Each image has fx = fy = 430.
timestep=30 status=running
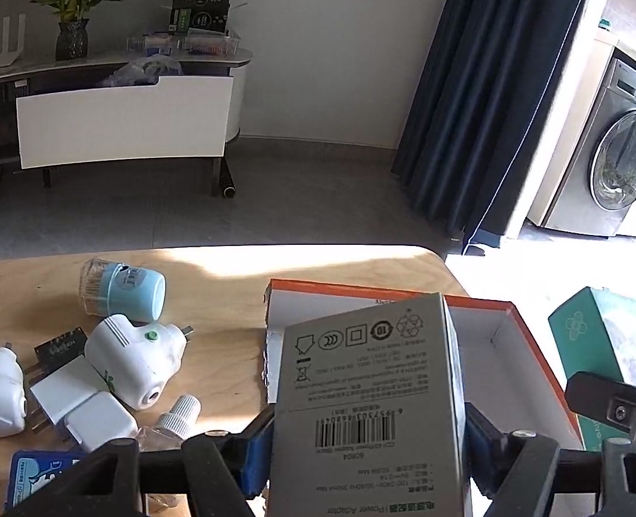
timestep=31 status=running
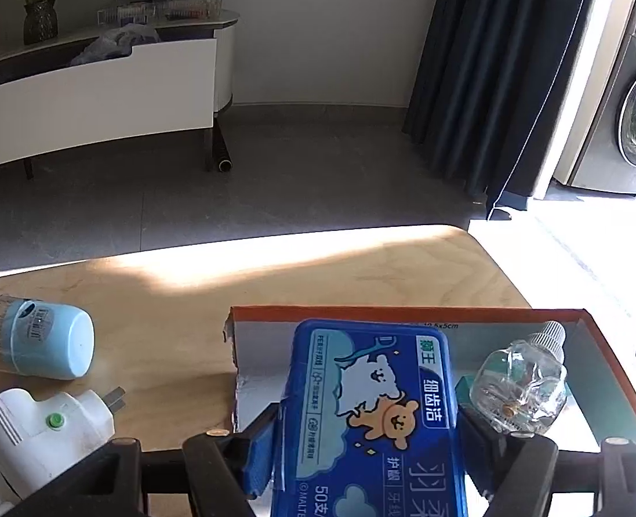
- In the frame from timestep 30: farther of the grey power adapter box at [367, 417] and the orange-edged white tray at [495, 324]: The orange-edged white tray.
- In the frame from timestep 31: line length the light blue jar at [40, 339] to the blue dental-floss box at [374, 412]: 18 centimetres.
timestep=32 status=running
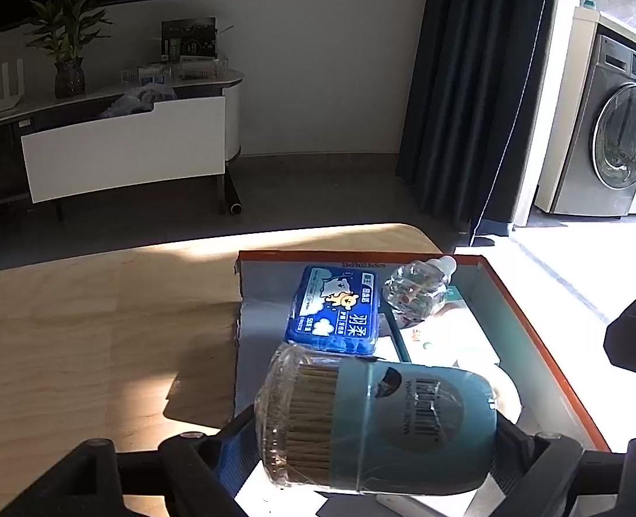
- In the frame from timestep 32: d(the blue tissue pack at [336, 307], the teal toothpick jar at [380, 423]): 17 centimetres.
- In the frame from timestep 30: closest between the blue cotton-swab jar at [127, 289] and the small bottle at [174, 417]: The small bottle.
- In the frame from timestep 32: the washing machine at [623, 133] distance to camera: 141 centimetres.
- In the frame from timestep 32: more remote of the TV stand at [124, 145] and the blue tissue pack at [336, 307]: The TV stand.
